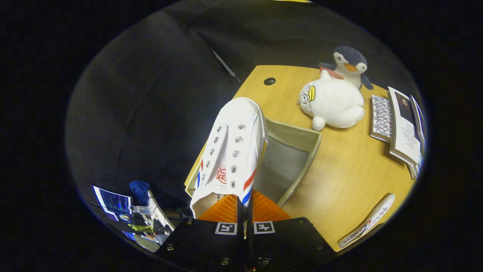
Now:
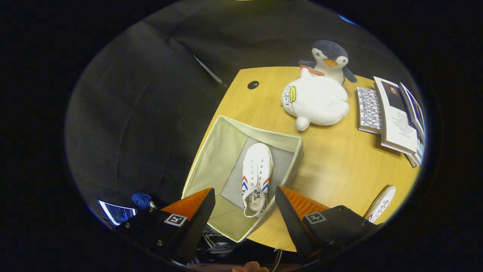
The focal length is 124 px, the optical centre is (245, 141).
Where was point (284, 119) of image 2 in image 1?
[299, 118]
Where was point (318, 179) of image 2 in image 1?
[327, 180]
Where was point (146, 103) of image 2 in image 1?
[157, 91]
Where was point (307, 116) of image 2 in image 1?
[324, 116]
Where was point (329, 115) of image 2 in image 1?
[345, 118]
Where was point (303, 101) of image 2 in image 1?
[321, 101]
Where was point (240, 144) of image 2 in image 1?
hidden
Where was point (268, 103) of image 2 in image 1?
[284, 100]
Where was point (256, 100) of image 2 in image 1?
[271, 97]
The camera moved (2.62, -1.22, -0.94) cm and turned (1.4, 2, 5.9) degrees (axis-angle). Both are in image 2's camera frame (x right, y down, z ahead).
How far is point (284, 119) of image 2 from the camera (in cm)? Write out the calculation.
Match in image 1: (299, 118)
Lens distortion: too large to triangulate
Depth by eye: about 38.9 cm
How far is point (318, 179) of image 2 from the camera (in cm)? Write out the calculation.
Match in image 1: (327, 180)
Lens distortion: too large to triangulate
Depth by eye: about 27.9 cm
